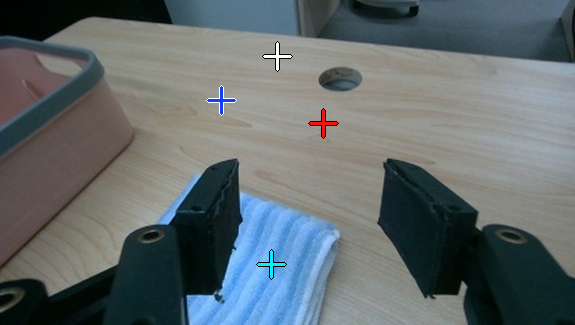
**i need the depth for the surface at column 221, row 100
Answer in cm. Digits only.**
34.1

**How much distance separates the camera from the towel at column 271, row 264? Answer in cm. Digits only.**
18.9

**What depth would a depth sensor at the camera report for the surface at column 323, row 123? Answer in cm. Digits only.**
29.5

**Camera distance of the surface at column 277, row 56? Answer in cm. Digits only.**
39.1

